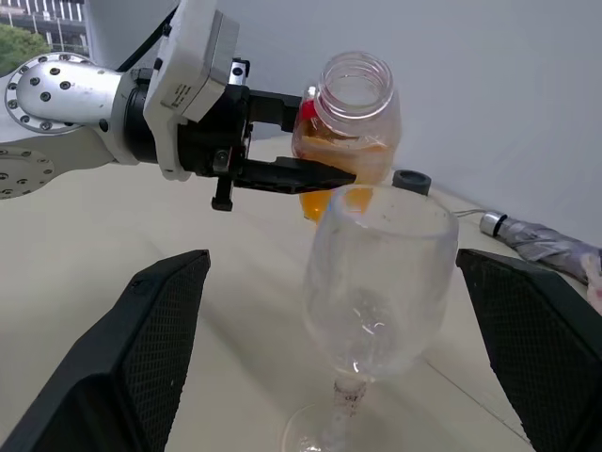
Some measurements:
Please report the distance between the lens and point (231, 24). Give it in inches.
Close to 6.9 inches.
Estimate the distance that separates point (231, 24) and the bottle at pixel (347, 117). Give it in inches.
Around 3.1 inches, point to point.
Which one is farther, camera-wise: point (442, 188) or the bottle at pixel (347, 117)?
My answer is point (442, 188).
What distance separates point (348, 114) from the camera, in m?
Maybe 0.211 metres.
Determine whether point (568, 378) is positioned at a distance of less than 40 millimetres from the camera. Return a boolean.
false
